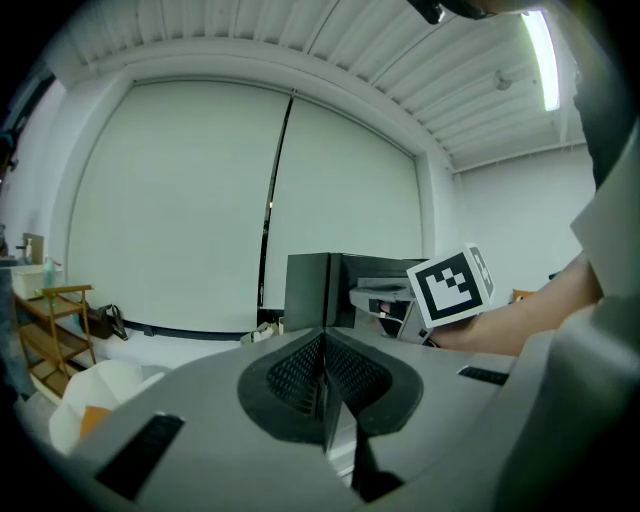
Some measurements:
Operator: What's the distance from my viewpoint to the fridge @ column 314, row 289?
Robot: 324mm.
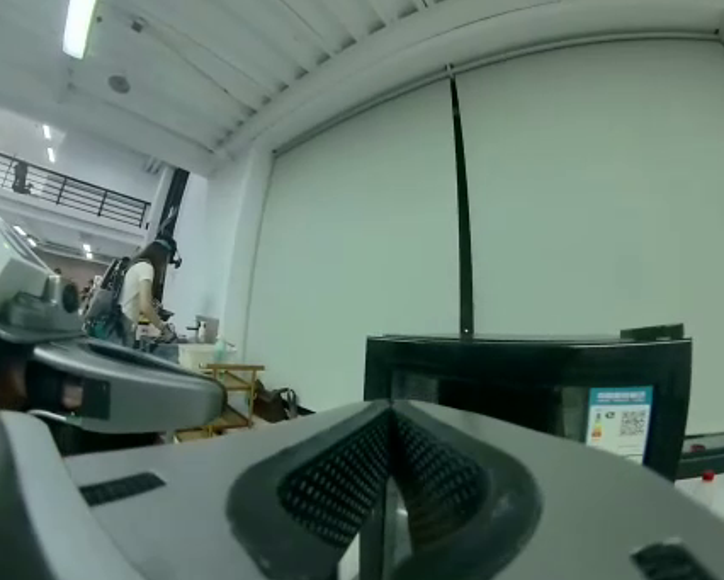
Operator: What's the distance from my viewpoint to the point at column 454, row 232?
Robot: 1092mm.
